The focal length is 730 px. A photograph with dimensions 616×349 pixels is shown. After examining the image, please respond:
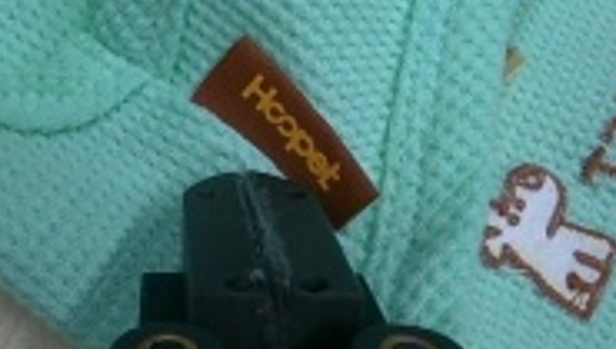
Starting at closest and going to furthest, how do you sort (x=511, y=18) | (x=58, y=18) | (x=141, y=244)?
(x=141, y=244)
(x=58, y=18)
(x=511, y=18)

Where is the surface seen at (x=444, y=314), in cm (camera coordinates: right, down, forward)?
(2.1, 2.2, 11.8)

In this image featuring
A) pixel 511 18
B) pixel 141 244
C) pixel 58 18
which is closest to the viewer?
pixel 141 244

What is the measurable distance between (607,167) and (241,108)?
6.9 centimetres

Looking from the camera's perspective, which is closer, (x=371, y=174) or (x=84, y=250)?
(x=84, y=250)

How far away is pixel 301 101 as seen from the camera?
119 millimetres

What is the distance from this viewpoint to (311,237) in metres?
0.085

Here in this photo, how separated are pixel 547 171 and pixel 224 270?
0.078 m

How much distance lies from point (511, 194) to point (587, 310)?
0.074ft

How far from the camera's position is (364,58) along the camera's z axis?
127mm

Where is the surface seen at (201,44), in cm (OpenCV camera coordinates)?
(-1.7, -2.0, 11.1)

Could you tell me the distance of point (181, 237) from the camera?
0.305 ft

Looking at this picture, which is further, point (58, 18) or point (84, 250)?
point (58, 18)

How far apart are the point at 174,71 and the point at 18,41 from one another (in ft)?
0.099

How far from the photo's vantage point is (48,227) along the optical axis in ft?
0.305

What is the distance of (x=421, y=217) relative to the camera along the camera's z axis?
0.122m

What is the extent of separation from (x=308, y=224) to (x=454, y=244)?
0.042m

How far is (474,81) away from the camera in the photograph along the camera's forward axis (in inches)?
5.17

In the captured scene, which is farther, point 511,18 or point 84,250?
point 511,18

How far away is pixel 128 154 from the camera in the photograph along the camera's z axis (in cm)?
9.7

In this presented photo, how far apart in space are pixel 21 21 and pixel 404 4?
2.62 inches

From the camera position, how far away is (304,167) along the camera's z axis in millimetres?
115

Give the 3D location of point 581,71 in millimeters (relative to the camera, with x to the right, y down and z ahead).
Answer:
(50, -19, 145)
